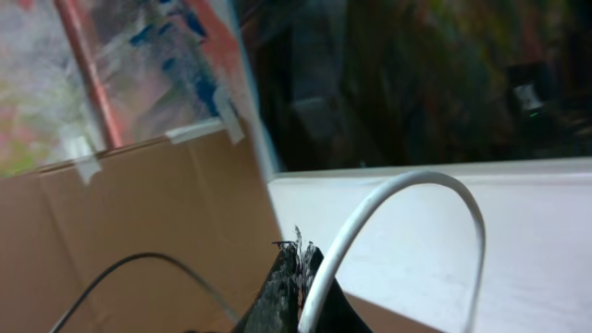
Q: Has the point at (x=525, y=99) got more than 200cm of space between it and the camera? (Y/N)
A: N.
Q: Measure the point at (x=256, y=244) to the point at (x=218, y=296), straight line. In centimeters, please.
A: Approximately 21cm.
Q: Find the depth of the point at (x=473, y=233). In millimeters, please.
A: Approximately 559mm.
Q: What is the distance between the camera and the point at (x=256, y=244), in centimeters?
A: Approximately 108cm.
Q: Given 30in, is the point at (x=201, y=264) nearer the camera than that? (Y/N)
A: N.
